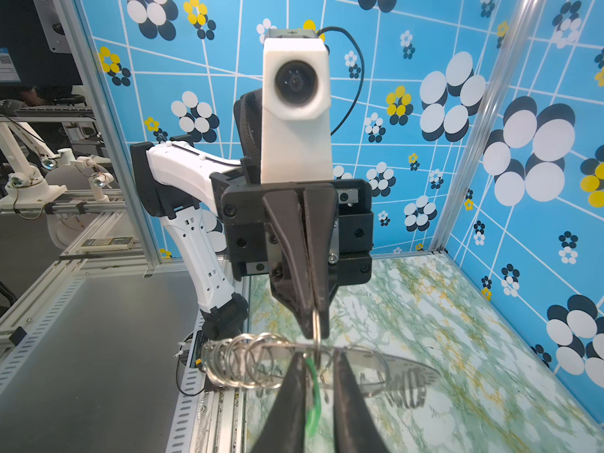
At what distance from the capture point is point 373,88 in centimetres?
65.7

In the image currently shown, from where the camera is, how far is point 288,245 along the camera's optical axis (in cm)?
12.3

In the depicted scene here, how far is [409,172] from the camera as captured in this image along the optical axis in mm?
810

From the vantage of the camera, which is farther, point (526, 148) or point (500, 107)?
point (500, 107)

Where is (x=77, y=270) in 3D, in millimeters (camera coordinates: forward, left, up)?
(772, 653, -120)

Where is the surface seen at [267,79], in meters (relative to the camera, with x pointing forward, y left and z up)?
(0.127, 0.017, 0.069)

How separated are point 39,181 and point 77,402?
89.3 cm

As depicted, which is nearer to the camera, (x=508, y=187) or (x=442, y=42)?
(x=442, y=42)

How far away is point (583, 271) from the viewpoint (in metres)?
0.54

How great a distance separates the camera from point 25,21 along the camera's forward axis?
22.13 inches

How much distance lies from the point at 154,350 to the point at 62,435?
0.17 meters

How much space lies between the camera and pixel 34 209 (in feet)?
3.29

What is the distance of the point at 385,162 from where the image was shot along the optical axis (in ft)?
2.55

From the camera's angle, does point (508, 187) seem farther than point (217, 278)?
Yes

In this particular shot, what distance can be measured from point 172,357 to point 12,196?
948mm

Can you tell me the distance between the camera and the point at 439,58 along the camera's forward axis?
0.64 meters

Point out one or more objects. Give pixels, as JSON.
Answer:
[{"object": "green key tag", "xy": [314, 418]}]

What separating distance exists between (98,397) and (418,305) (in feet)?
2.57
